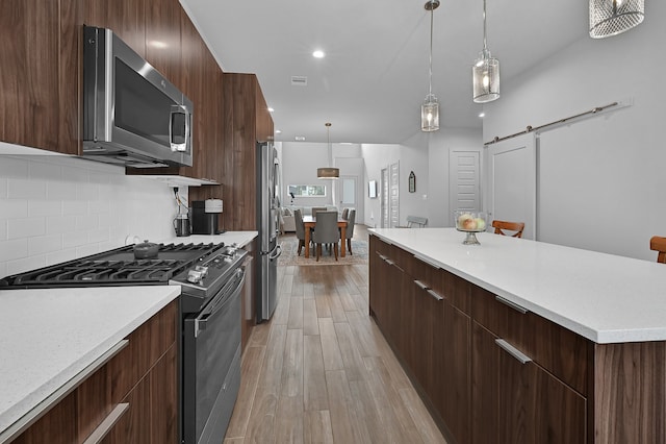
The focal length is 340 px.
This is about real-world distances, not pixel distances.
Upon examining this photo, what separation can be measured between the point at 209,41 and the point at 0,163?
2693mm

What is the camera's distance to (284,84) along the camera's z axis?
4656 millimetres

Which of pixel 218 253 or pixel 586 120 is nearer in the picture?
pixel 218 253

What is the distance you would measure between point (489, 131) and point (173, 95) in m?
4.78

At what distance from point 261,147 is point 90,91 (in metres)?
2.08

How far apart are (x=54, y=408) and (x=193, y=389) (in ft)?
2.31

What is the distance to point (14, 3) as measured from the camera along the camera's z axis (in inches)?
33.3

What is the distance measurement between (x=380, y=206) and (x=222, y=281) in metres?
10.8

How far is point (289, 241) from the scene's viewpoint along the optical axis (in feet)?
30.3

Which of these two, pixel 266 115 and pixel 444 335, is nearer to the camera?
pixel 444 335

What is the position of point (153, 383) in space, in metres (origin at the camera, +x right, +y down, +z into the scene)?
(-0.53, 0.47, 1.01)

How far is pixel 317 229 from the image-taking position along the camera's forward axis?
20.8 ft

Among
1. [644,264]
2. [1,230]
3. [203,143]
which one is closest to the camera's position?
[1,230]

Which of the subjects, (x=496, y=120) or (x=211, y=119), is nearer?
(x=211, y=119)

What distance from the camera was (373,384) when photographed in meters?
2.17

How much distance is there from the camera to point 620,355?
2.50ft

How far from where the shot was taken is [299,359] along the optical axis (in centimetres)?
253

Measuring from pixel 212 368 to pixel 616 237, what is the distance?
3.62 m

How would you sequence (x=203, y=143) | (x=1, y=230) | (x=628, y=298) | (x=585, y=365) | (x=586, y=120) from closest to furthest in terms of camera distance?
(x=585, y=365), (x=628, y=298), (x=1, y=230), (x=203, y=143), (x=586, y=120)

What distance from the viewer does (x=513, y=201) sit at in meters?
4.62

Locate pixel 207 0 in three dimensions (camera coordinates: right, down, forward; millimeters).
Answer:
(-971, -1712, 2654)

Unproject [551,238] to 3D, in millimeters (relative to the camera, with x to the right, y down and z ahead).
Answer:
(2554, 189, 4016)

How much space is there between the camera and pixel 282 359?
2535 millimetres
